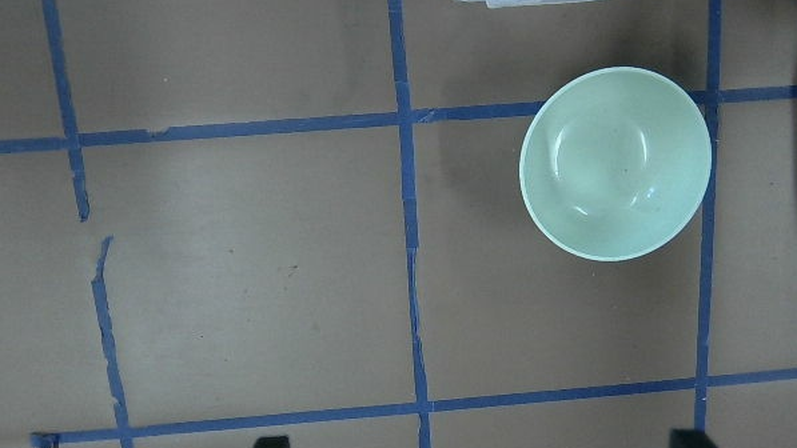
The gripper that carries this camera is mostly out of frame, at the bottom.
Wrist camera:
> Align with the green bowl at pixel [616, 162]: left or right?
Right
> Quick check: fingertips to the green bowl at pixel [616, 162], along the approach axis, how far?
About 13.1 inches
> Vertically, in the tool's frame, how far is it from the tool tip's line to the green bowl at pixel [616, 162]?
Up: 2.7 inches
